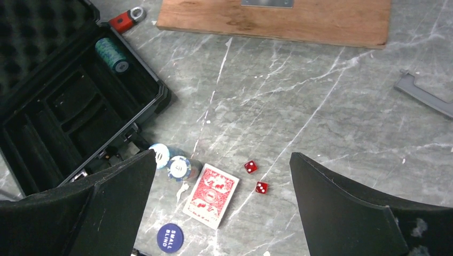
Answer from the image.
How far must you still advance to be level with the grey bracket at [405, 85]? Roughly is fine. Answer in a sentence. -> For the fingertips to be even with the grey bracket at [405, 85], the arm must advance 22 centimetres.
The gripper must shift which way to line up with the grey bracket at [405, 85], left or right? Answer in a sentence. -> Relative to the end effector, the grey bracket at [405, 85] falls on the right.
